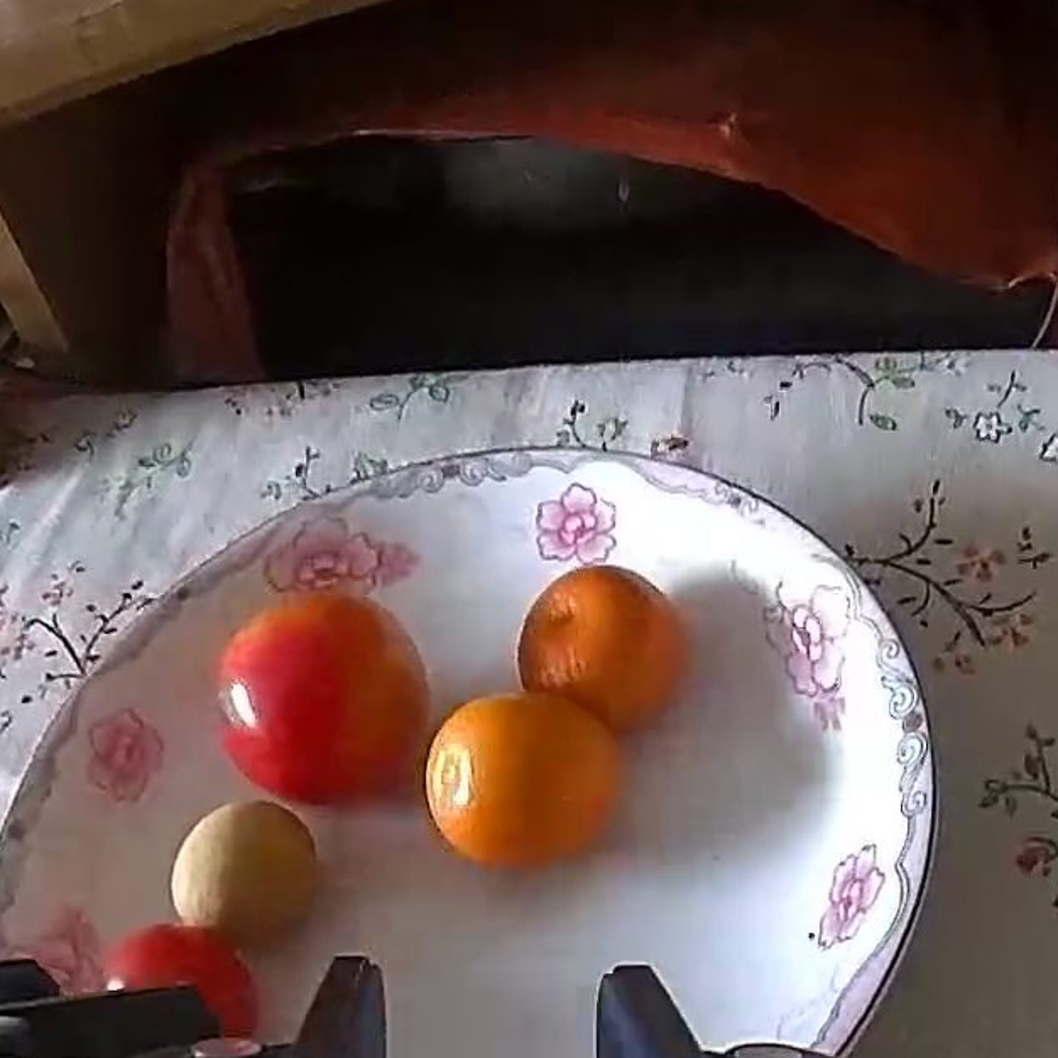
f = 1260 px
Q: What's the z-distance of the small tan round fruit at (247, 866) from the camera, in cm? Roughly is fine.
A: 24 cm, roughly.
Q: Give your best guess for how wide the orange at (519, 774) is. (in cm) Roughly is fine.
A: Roughly 4 cm.
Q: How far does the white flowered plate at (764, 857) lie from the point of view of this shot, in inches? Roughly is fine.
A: Depth: 9 in.
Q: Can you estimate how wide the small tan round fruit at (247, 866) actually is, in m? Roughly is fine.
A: Probably around 0.03 m.
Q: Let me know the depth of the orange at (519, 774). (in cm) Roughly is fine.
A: It's about 23 cm away.
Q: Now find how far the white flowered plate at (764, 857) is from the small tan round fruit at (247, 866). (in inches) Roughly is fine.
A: Looks like 4 in.
